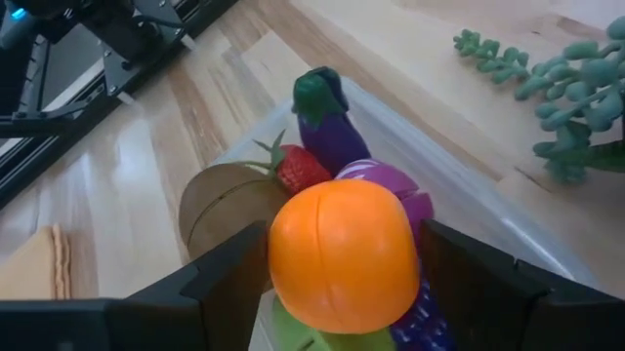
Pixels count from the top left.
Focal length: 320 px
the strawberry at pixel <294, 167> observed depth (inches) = 6.2
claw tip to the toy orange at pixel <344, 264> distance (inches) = 0.8
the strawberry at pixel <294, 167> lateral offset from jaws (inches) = left 0.8
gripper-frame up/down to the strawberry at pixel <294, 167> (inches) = up 0.2
